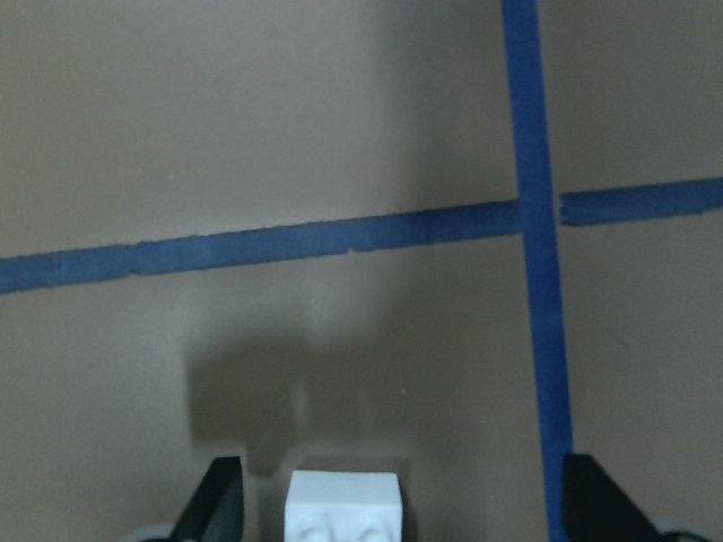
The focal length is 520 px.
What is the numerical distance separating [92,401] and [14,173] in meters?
0.070

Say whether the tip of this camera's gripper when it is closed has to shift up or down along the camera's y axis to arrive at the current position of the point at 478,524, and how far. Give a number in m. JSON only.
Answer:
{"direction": "down", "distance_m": 0.020}

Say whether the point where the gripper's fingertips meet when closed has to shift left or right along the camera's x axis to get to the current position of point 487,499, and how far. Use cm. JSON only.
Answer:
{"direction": "right", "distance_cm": 2.5}

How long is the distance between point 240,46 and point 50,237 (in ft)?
0.256

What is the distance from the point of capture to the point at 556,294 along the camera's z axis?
15.5 cm

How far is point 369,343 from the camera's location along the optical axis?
15.6 centimetres

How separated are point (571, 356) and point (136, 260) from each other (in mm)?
132

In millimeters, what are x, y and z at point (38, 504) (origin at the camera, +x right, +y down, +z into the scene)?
(-101, 72, 160)

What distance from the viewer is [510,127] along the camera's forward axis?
0.150 meters

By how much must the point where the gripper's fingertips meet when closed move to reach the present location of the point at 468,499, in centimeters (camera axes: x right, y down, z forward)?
(1.9, 1.2, 0.0)

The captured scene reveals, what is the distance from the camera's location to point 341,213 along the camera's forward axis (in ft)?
0.499

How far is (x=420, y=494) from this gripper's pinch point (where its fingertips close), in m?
0.012

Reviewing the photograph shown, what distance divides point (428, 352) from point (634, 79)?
98 mm

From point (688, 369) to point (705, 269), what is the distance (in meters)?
0.031

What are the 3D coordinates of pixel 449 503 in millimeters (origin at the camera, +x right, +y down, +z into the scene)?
(25, 72, 161)

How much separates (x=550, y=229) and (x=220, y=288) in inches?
3.88

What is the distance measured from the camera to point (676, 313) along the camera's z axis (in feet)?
0.512

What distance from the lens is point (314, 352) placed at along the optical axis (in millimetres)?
157

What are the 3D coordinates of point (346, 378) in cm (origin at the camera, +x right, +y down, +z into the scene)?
(-0.6, 3.3, 15.8)

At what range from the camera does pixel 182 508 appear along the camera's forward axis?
6.36 inches

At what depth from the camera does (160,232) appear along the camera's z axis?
0.500ft

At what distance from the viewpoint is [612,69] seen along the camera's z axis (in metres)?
0.147
